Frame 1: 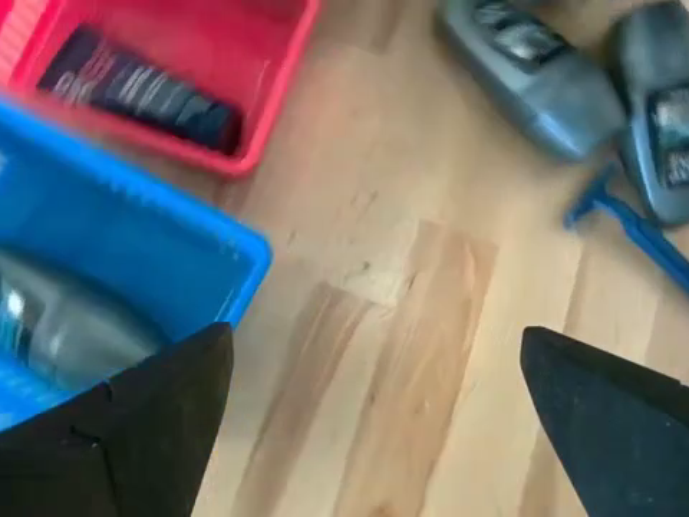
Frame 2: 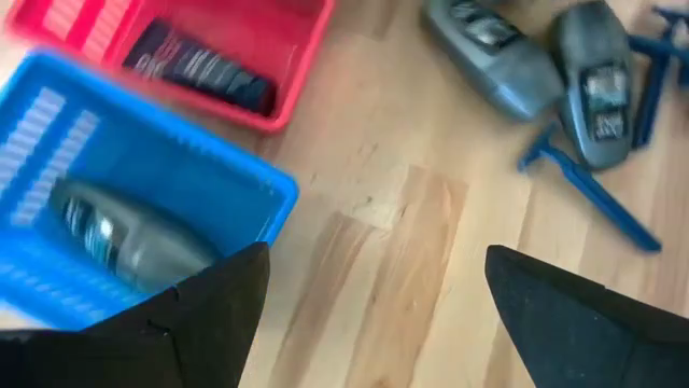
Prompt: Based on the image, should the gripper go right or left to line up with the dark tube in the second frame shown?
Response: left

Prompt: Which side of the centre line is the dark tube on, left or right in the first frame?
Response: left

